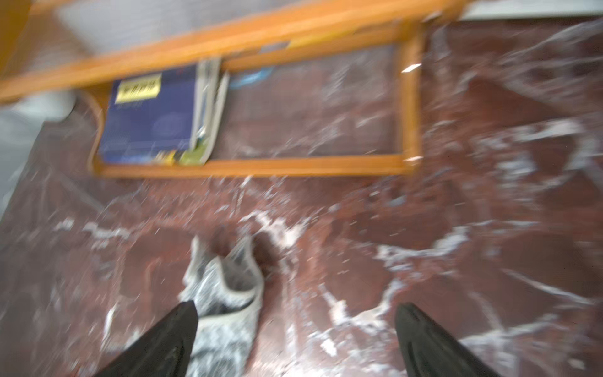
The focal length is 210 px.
Prompt: Do you know how far the fingertips are from the fluffy grey cloth @ (225,283)? No need to be exact.
Response: roughly 6 in

